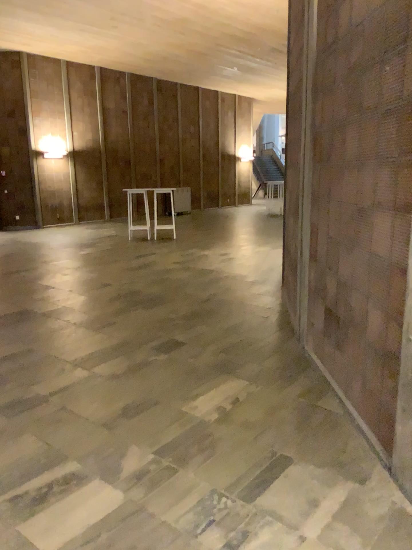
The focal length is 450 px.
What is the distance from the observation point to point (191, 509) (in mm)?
2098

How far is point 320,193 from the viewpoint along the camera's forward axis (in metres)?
3.43

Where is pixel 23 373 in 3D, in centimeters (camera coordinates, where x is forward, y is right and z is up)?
(355, -143, -78)

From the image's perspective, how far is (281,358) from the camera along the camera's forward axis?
3752mm

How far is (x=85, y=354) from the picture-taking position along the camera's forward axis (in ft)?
12.7

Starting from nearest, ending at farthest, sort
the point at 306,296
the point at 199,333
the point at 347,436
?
1. the point at 347,436
2. the point at 306,296
3. the point at 199,333

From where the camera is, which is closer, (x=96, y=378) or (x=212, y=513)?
(x=212, y=513)

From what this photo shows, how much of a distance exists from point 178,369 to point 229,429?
925mm

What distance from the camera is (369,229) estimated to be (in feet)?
8.23

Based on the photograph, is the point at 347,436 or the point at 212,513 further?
the point at 347,436

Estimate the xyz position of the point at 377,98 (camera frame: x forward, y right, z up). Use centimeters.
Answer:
(234, 88, 90)

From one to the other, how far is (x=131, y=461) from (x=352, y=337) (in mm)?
1492

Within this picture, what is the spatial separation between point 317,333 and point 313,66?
204 cm

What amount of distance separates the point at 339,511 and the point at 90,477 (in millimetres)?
1230

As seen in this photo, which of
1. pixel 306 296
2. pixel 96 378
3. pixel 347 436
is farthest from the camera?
pixel 306 296

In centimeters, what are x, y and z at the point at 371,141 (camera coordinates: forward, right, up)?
(244, 89, 71)

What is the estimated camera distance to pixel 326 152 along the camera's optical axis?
3.24m

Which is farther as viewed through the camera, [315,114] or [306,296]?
[306,296]

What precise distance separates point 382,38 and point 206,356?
2570 mm

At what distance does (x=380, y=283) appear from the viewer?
237cm

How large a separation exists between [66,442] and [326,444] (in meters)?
1.49

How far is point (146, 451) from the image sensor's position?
254 centimetres

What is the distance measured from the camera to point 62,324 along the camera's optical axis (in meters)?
4.60
